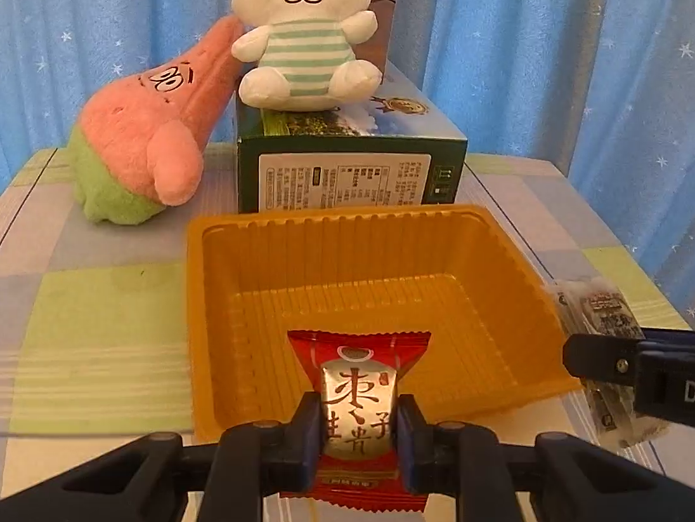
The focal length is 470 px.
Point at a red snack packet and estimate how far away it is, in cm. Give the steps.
Location: (357, 373)
Opposite edges: (356, 507), (358, 334)
Apparent size = √((358 - 356)² + (507 - 334)²) = 173 px
Actual size ≈ 5.8 cm
Distance = focal length × actual size / apparent size = 470 × 5.8 / 173 = 15.8 cm
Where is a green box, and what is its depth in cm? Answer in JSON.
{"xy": [392, 149], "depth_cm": 39.9}
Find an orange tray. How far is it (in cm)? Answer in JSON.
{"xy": [438, 269], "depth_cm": 45.8}
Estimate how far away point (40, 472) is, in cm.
25.9
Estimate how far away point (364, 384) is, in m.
0.147
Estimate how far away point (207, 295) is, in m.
0.325
